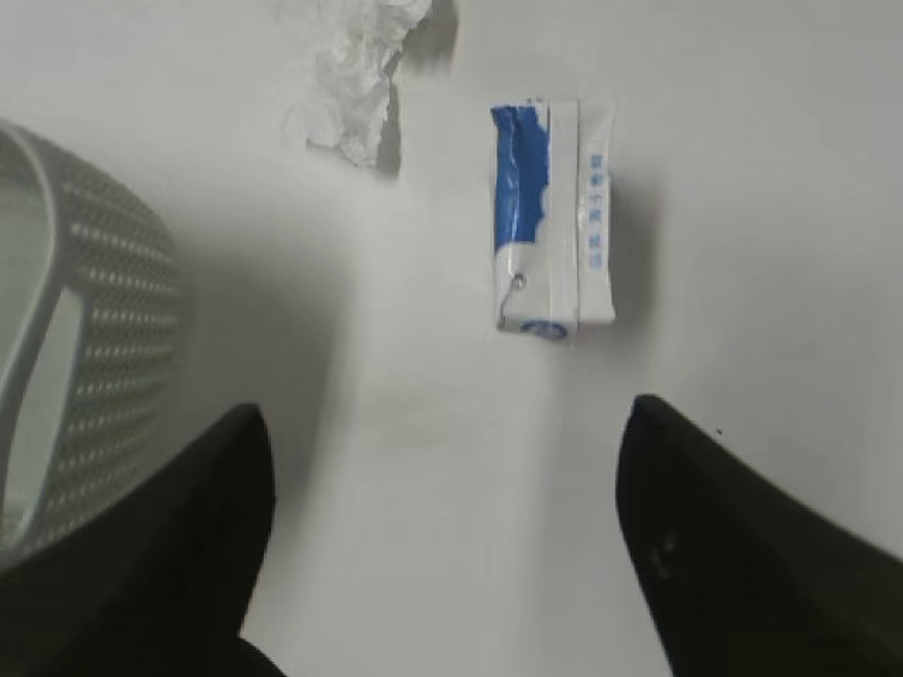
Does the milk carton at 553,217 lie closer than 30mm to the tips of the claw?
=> No.
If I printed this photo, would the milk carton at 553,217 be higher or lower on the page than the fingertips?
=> Higher.
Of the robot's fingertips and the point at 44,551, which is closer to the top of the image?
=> The robot's fingertips.
